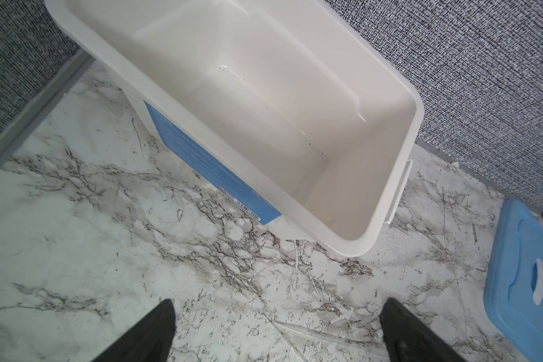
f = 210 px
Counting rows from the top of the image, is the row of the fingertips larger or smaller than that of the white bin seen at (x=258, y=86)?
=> larger
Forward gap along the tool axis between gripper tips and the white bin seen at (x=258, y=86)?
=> 0.364 m
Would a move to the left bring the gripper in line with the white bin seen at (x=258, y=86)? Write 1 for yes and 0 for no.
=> 1
